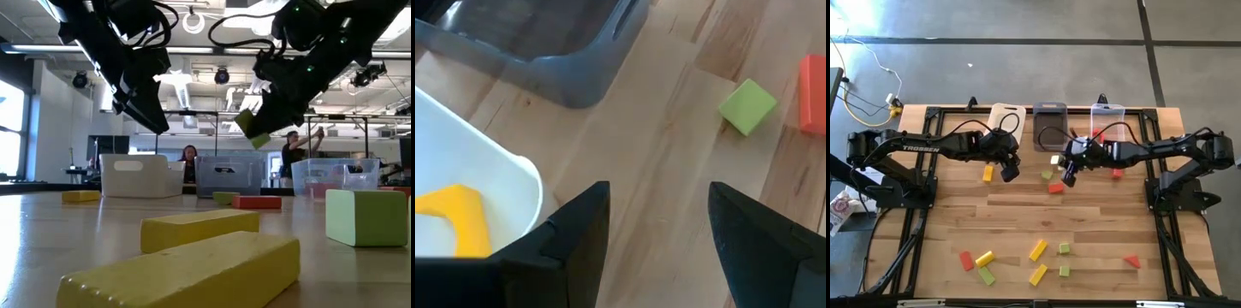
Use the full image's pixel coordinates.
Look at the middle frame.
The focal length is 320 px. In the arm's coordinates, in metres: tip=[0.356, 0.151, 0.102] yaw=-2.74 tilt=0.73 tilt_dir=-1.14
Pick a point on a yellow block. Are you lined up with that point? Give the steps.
Yellow block: at (457, 220)
Going straight down, the gripper lands at: (655, 233)
Gap right in the picture ≈ -0.130 m
Gap up in the picture ≈ 0.006 m
Picture right, in the arm's axes = (cos(yaw), sin(yaw)) = (cos(-2.74), sin(-2.74)) = (-0.920, -0.391)
Picture up, in the arm's axes = (-sin(yaw), cos(yaw)) = (0.391, -0.920)
Move = gap right × picture right + gap up × picture up = -0.130 × (-0.920, -0.391) + 0.006 × (0.391, -0.920) = (0.122, 0.045) m
New position = tip + move = (0.356, 0.151) + (0.122, 0.045) = (0.478, 0.196) m
Length of the move = √(0.122² + 0.045²) = 0.130 m
Lined up (within 0.02 m)? 0.130 ≥ 0.02, so no
